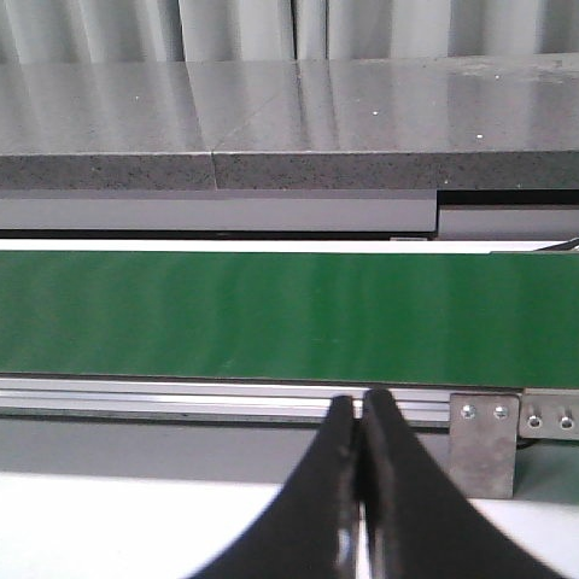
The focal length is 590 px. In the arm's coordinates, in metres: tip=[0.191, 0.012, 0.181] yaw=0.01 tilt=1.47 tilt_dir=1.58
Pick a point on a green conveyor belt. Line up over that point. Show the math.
Green conveyor belt: pixel (275, 313)
Where the gripper would land: below the picture
Gap right in the picture ≈ -0.056 m
Gap up in the picture ≈ 0.223 m
Picture right, in the arm's axes = (cos(yaw), sin(yaw)) = (cos(0.01), sin(0.01)) = (1.000, 0.010)
Picture up, in the arm's axes = (-sin(yaw), cos(yaw)) = (-0.010, 1.000)
Move = gap right * picture right + gap up * picture up = -0.056 * (1.000, 0.010) + 0.223 * (-0.010, 1.000) = (-0.058, 0.222) m
Target = tip + move = (0.191, 0.012) + (-0.058, 0.222) = (0.133, 0.234) m
Distance to move = sqrt((-0.058)^2 + 0.222^2) = 0.229 m
Lined up already (within 0.02 m)? 0.229 >= 0.02, so no
